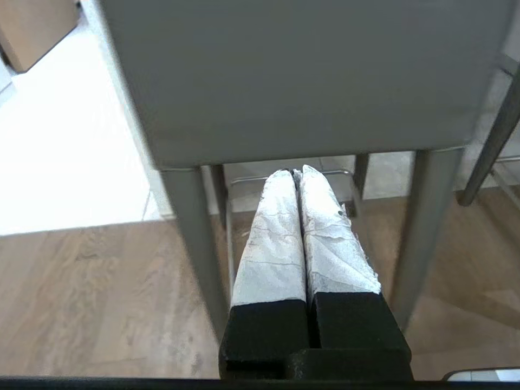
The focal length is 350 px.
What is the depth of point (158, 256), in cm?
99.6
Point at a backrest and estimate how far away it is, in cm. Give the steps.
Position in the image: (268, 79)
Edge pixels: (127, 83), (488, 83)
Span in the image = 488 − 127 = 361 px
True span ≈ 36.0 cm
Distance from the camera = focal length × true span / span in the image = 350 × 36.0 / 361 = 34.9 cm
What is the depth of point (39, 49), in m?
2.243
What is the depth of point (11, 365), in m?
0.799
